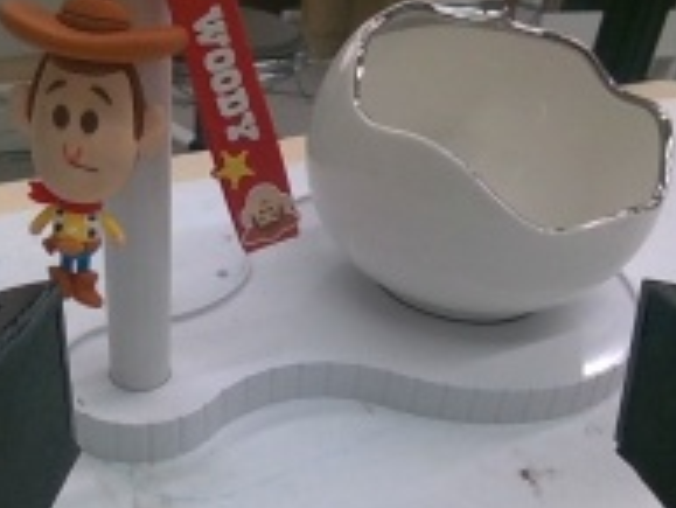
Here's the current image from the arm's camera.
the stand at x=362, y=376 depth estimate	0.270 metres
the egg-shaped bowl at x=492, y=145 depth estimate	0.354 metres
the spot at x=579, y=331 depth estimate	0.310 metres
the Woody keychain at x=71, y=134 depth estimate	0.169 metres
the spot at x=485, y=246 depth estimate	0.257 metres
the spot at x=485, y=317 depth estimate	0.292 metres
